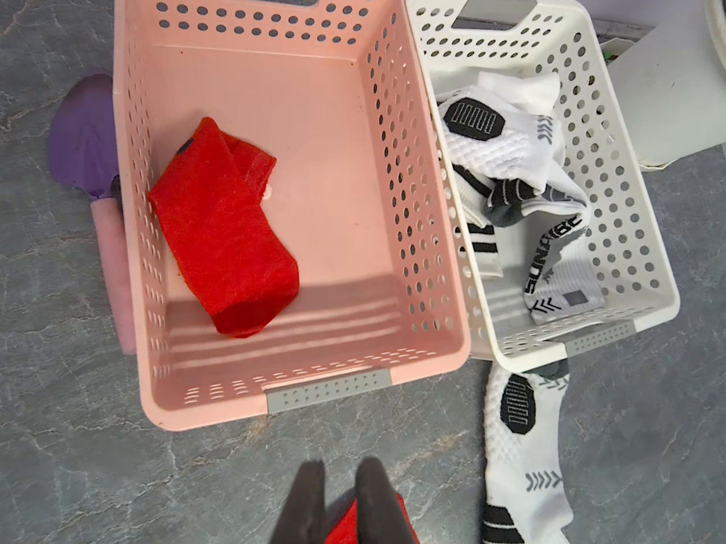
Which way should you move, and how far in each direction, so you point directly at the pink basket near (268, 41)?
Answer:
Left: 2.3 inches, up: 3.8 inches
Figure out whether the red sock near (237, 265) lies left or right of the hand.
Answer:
Left
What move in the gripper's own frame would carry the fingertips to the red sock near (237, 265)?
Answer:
Left: 2.8 inches, down: 1.8 inches, forward: 7.7 inches
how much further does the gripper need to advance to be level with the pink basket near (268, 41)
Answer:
Approx. 13.0 inches
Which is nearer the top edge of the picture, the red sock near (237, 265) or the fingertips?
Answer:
The red sock near (237, 265)
